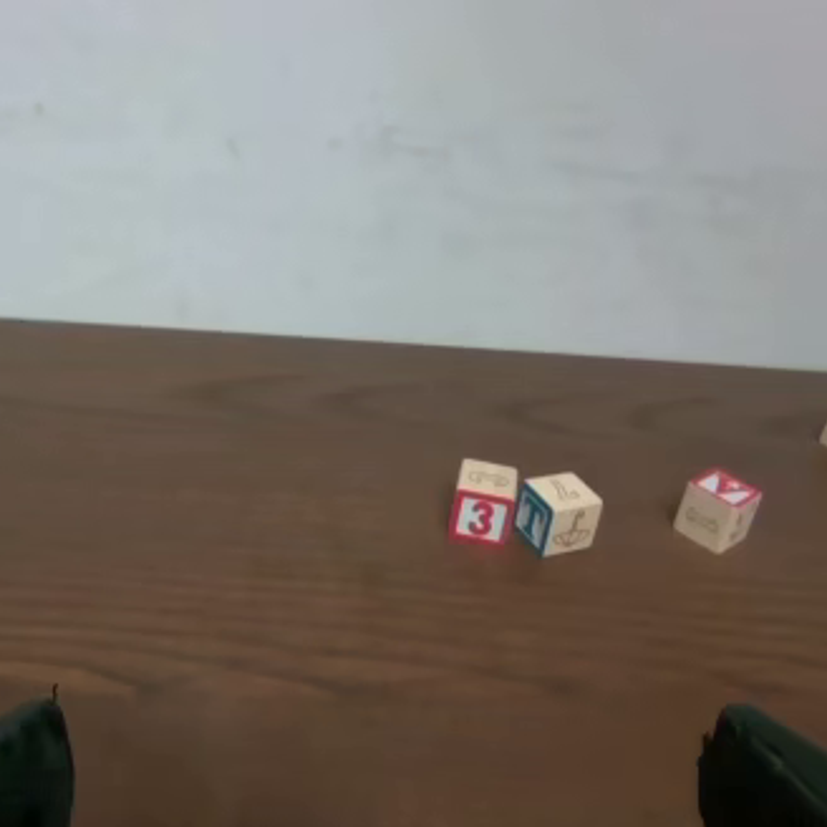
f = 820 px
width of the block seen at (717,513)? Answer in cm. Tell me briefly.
Around 4cm, I'd say.

